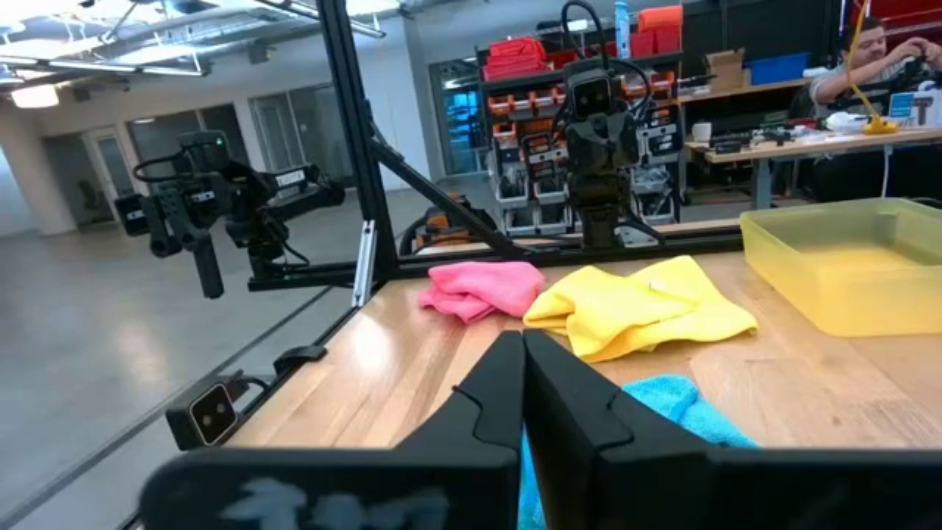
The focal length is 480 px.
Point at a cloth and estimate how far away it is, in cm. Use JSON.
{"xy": [620, 314], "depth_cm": 48.6}
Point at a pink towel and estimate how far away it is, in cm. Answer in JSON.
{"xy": [476, 289], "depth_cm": 61.0}
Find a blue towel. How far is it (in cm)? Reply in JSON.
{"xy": [668, 392], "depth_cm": 34.6}
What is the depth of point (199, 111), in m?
4.852
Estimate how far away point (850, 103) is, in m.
2.048
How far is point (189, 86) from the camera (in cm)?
478.0
